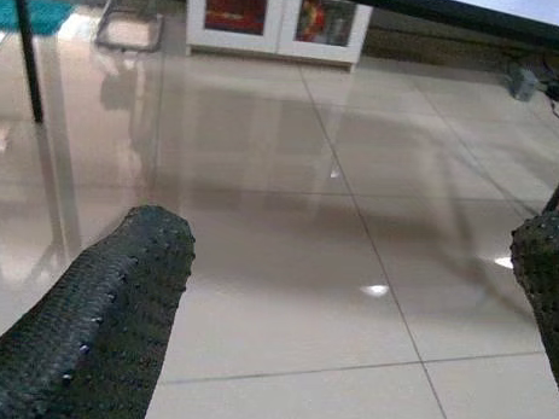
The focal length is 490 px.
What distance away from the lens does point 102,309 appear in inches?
2.57

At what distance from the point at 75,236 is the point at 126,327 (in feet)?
3.623

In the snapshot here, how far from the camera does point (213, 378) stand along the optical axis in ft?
2.912

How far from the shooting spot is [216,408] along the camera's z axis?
84.9cm

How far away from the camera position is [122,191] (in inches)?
48.06

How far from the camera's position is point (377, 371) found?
0.942 meters

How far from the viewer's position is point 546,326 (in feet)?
0.280

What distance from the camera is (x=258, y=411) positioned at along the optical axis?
85.5 cm

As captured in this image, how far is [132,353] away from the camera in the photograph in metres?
0.074

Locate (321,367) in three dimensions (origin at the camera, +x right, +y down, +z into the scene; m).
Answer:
(0.081, 0.299, 0.932)

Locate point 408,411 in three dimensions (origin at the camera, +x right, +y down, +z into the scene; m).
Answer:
(0.238, 0.371, 0.892)

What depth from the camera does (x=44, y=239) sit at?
42.19 inches

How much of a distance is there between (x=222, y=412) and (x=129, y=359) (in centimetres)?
83.9

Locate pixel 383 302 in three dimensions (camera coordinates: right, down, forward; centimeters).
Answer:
(23.0, 20.5, 107.2)

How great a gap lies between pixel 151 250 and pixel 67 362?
0.025m
